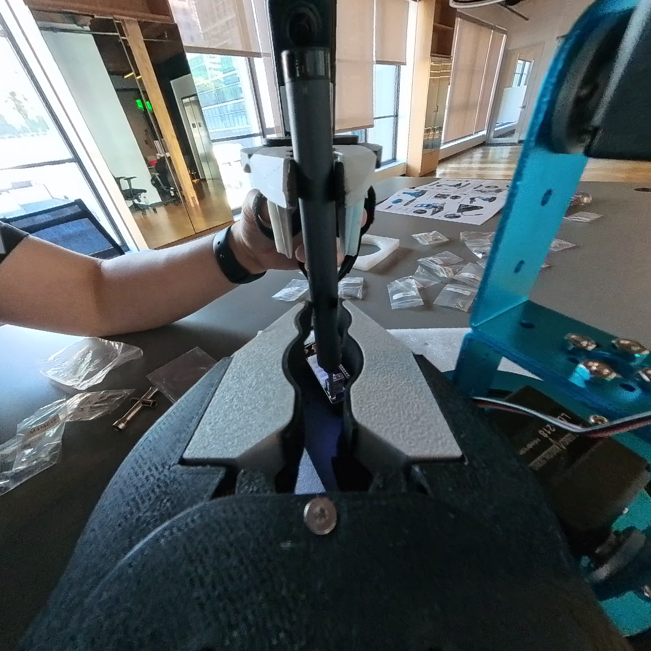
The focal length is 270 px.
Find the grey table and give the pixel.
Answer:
(211, 323)

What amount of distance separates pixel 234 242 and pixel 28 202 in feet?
11.07

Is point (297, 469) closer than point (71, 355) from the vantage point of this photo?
Yes

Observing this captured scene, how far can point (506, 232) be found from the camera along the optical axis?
0.206 feet

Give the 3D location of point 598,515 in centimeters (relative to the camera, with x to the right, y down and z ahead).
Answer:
(7.7, 5.4, 7.7)

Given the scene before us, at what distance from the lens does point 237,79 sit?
3.27 metres

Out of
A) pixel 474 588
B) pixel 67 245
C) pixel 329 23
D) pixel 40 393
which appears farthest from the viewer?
pixel 67 245

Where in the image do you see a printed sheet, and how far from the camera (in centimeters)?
(444, 201), 69.4 centimeters

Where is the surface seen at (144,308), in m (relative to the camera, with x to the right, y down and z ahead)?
(-0.217, -0.021, 0.327)

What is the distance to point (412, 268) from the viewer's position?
44.0cm

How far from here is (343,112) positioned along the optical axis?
4.37 meters

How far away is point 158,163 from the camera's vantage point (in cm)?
243.5

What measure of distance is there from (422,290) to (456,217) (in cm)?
33.3

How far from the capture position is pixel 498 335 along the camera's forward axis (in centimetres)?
7.5

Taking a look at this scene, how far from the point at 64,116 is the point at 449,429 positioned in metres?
3.44

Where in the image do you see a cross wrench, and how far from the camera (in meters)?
(135,410), 0.253 meters

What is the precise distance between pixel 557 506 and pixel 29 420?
38.9 centimetres

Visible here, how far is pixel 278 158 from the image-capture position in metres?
0.12

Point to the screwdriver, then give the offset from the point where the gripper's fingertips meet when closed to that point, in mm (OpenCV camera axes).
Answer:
[313,218], offset (-4, -35, -30)

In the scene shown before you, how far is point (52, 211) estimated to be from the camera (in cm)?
169.4

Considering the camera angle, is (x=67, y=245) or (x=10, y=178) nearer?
(x=67, y=245)
